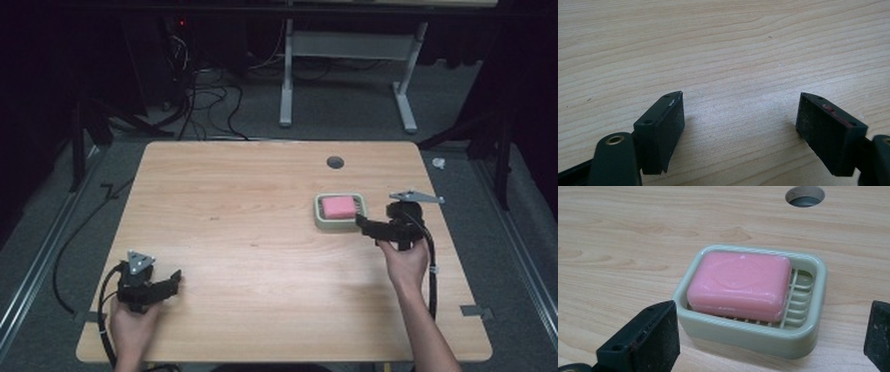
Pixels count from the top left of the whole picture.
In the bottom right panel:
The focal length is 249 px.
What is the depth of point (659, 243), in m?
0.305
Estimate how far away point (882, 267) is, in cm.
23.5
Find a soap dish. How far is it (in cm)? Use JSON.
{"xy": [753, 327], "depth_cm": 18.2}
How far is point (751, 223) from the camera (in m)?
0.302
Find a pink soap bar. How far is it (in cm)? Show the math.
Position in the image: (740, 285)
Endpoints: (693, 278), (787, 290)
Span in pixels = √((787 − 693)² + (290 − 278)²) = 95 px
Actual span ≈ 7.6 cm
Depth = focal length × actual span ÷ span in pixels = 249 × 7.6 ÷ 95 = 19.9 cm
